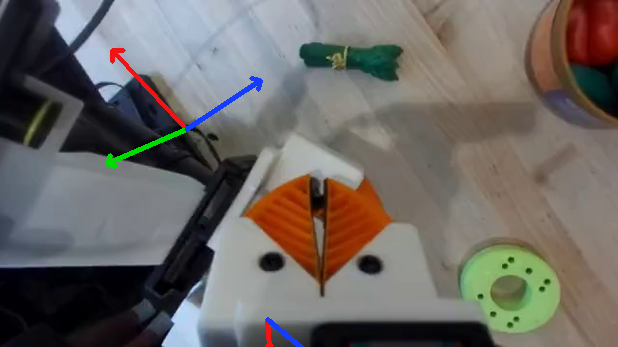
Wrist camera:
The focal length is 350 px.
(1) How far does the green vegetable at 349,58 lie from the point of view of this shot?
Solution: about 356 millimeters
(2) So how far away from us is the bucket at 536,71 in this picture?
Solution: about 304 millimeters
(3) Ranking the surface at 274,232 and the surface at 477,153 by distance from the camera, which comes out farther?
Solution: the surface at 477,153
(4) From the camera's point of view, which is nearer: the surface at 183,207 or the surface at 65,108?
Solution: the surface at 65,108
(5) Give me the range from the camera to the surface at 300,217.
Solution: about 142 millimeters
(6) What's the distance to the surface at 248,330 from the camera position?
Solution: about 90 millimeters
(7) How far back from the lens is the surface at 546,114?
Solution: about 339 millimeters
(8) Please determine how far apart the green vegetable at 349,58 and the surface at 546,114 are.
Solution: about 198 millimeters
